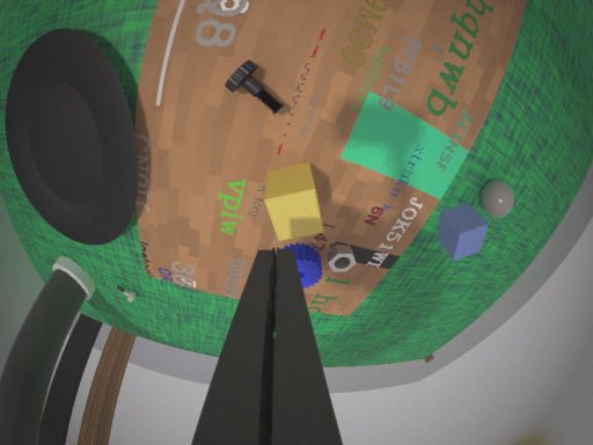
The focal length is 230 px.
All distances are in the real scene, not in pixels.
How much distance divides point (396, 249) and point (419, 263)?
0.175 feet

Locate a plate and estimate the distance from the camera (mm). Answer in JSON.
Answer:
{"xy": [78, 138], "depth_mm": 138}

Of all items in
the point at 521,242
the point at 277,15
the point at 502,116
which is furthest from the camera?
the point at 521,242

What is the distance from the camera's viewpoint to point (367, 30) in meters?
0.116

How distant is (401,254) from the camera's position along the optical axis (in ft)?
0.798

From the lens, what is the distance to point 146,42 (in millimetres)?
109

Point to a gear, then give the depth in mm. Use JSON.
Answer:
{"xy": [307, 263], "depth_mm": 212}

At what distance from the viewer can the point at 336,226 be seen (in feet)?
0.708

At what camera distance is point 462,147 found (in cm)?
16.7

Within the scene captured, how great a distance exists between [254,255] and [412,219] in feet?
0.550

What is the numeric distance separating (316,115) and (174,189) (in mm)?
136

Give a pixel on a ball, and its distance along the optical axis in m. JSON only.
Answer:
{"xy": [497, 198], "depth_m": 0.167}

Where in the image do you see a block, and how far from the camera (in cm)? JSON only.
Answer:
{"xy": [293, 202], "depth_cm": 14.3}

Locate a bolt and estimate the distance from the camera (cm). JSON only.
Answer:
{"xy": [251, 86], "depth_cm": 12.6}

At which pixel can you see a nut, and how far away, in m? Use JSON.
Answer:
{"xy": [343, 262], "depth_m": 0.237}

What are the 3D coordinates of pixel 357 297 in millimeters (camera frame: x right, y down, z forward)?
(81, 99, 287)

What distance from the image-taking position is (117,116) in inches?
5.04

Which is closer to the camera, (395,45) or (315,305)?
(395,45)

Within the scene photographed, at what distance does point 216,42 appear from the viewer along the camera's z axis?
0.386 ft

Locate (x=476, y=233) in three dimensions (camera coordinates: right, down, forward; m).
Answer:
(0.180, 0.011, 0.181)

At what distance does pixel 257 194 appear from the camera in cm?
19.2

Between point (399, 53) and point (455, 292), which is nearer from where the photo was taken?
point (399, 53)

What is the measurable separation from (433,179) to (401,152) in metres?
0.047
